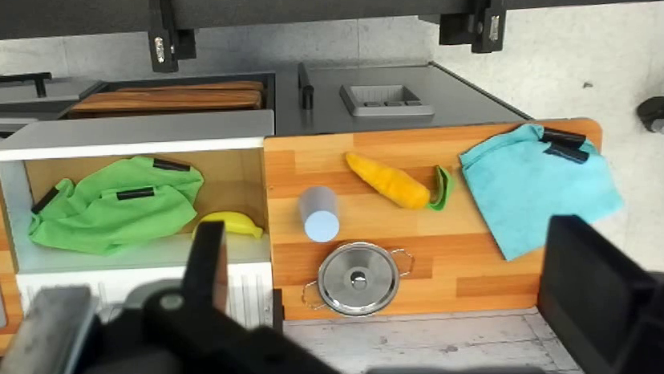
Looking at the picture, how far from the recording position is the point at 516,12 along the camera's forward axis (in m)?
1.229

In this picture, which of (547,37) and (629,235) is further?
(629,235)

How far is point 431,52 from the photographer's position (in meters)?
1.250

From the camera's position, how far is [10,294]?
0.761 meters

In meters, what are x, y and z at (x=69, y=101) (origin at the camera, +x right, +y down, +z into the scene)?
(-0.470, -0.153, 1.018)

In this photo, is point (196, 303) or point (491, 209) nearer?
point (196, 303)

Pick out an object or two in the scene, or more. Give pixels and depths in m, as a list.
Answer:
- cup [320,210]: 0.665 m
- round grey metal lid [358,278]: 0.737 m
- cloth [525,177]: 0.701 m
- carrot [392,183]: 0.690 m
- flat brown wooden counter [457,270]: 0.752 m

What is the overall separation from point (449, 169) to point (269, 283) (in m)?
0.269

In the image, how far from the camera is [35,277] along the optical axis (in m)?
0.751

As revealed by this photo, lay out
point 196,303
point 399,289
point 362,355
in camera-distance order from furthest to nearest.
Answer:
point 399,289, point 362,355, point 196,303

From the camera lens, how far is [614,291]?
0.122m

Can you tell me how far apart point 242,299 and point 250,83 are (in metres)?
0.500

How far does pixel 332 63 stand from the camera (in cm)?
125.1

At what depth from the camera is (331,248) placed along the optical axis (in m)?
0.745

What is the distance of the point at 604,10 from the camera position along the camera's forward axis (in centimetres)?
123.7

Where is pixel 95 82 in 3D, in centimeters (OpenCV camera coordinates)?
(-49.3, -21.8, 118.7)

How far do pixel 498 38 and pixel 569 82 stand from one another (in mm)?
870

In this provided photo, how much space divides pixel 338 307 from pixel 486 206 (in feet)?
0.705
